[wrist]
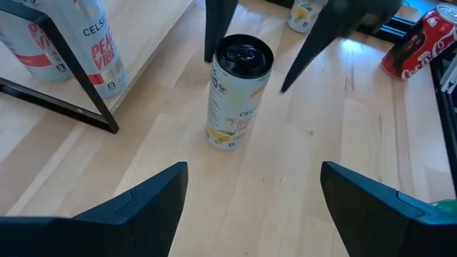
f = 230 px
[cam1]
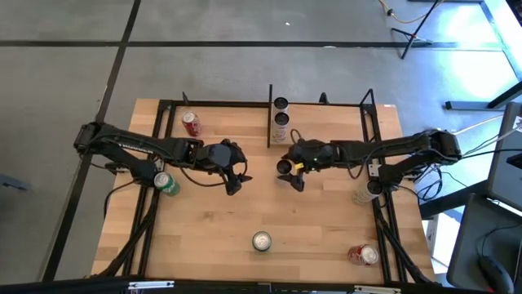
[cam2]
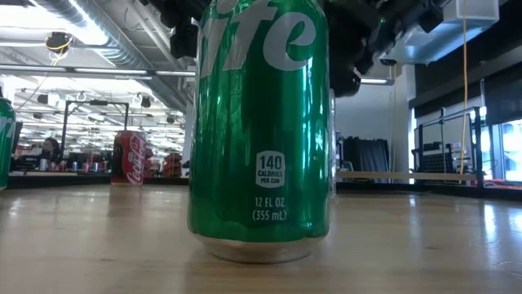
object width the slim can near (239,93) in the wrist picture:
0.05 metres
